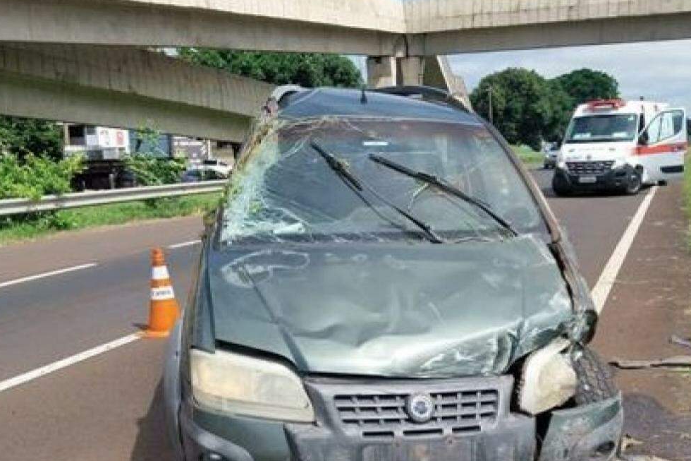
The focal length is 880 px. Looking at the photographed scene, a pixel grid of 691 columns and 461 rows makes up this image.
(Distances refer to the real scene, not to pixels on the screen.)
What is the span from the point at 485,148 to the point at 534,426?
1.97 m

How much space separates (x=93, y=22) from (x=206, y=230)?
66.9 ft

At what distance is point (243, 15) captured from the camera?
27009 millimetres

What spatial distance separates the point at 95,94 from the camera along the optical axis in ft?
93.9

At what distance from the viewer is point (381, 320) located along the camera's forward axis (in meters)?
3.09

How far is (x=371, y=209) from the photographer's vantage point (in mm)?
4027

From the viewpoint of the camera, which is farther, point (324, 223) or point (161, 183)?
point (161, 183)

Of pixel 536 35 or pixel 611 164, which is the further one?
pixel 536 35

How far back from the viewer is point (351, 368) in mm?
2921

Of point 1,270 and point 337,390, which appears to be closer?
point 337,390

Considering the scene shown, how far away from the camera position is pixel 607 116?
2462cm

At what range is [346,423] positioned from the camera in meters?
2.86

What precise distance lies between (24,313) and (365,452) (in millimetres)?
6688

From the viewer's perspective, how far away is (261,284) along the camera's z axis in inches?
130

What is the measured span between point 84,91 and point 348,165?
1006 inches

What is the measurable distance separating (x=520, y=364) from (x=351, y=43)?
3270 centimetres

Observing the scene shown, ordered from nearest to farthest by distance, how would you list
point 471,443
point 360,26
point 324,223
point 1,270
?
1. point 471,443
2. point 324,223
3. point 1,270
4. point 360,26

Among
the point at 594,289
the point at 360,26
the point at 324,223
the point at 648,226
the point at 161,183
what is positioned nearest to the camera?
the point at 324,223

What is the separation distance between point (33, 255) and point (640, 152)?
1653 centimetres

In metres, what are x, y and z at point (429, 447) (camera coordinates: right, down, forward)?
(0.27, 0.70, 2.84)

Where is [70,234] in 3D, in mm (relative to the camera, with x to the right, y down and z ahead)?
(-5307, 82, 16854)

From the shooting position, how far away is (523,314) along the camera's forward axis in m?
3.21

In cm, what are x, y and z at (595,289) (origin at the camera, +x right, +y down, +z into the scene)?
(264, 62, 931)
